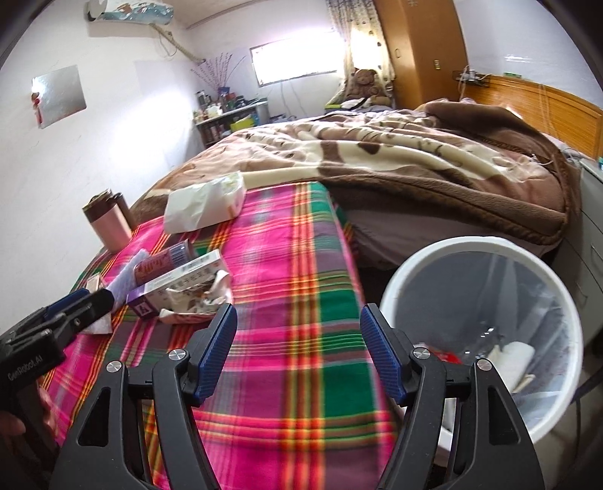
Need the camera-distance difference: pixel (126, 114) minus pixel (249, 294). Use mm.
914 mm.
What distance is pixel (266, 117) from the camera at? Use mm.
2223 mm.
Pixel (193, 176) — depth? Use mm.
772 mm.
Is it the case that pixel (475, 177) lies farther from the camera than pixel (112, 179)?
No.
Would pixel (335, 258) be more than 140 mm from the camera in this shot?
Yes.
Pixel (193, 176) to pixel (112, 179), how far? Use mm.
935 mm.
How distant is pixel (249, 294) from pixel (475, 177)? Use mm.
623 mm.
